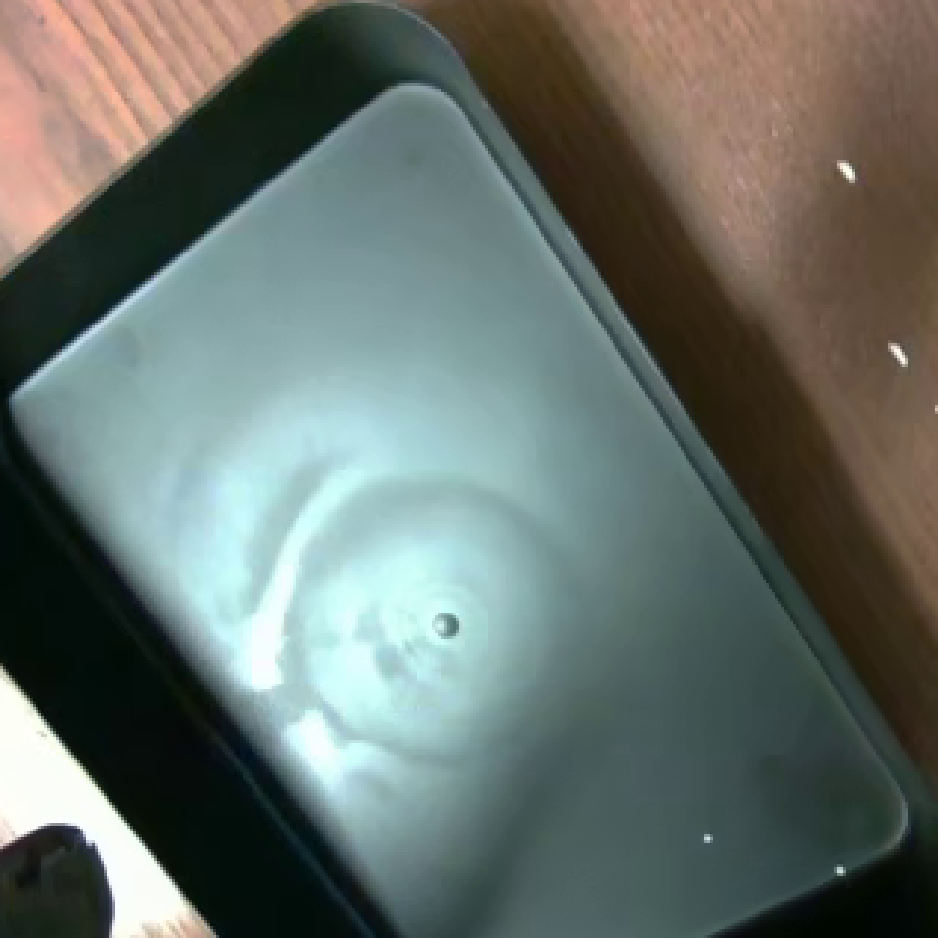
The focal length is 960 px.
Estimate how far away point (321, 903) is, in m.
0.300
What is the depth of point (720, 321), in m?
0.246
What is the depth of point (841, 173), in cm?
23.3
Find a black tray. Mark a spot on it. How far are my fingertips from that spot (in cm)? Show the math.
Where the fingertips would meet: pixel (533, 872), depth ~ 9.5 cm
Black tray: pixel (631, 859), depth ~ 28.6 cm
Ahead = object depth - fingertip depth = 28.6 - 9.5 = 19.1 cm
Right of the fingertips ~ 2.7 cm
Down from the fingertips ~ 6.4 cm
Total distance = sqrt(ahead**2 + right**2 + down**2) = sqrt(19.1**2 + 2.7**2 + 6.4**2) = 20.3 cm
